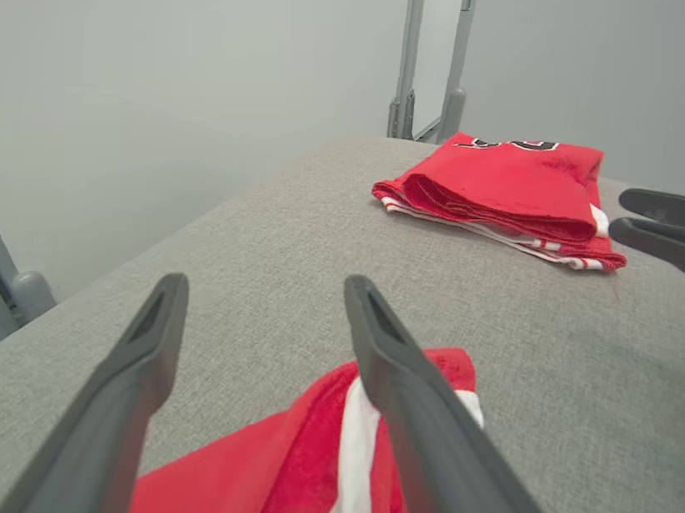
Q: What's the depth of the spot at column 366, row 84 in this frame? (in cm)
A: about 103 centimetres
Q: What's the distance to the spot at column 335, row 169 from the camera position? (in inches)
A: about 18 inches
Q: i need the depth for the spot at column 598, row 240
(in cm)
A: about 32 centimetres
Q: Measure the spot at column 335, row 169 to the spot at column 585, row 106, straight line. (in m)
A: about 0.75 metres
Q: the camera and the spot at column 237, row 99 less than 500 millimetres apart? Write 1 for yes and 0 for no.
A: 0
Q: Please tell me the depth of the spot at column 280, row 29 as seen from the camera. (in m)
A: about 0.73 metres
